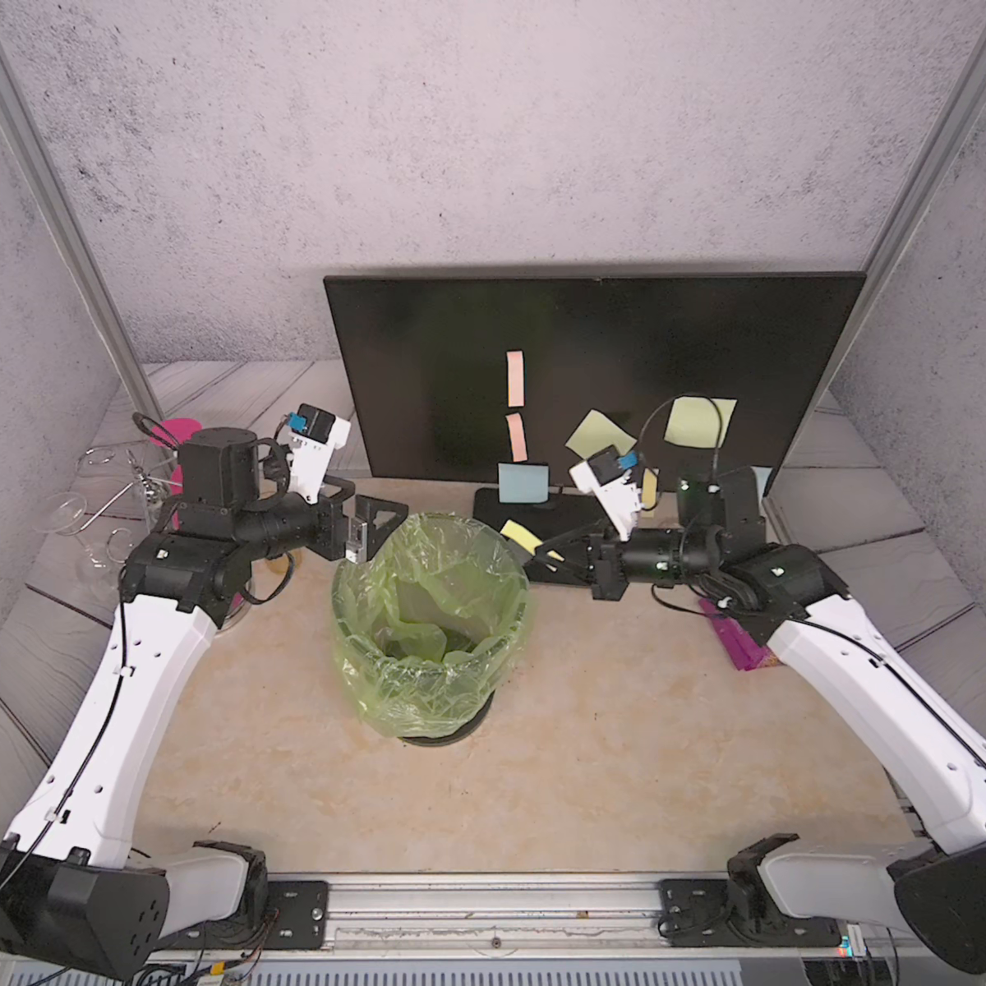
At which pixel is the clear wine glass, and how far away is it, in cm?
(66, 511), 80.3 cm
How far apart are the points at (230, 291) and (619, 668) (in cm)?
85.1
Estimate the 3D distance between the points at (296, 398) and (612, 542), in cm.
72.2
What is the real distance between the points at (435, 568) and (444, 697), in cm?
19.8
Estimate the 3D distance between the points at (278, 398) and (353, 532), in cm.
61.4
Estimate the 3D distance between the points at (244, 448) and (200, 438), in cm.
3.8
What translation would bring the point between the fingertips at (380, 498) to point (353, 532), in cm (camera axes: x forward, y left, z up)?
-8.7, 1.7, -3.7
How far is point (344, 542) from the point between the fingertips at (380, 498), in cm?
9.7
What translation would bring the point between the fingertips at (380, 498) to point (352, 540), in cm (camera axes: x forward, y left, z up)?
-8.4, 1.9, -4.4
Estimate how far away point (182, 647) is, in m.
0.46
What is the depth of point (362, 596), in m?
0.80
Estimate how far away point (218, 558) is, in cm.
49.4
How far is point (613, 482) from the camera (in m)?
0.61
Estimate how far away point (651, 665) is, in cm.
96.3
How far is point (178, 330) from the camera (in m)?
1.03
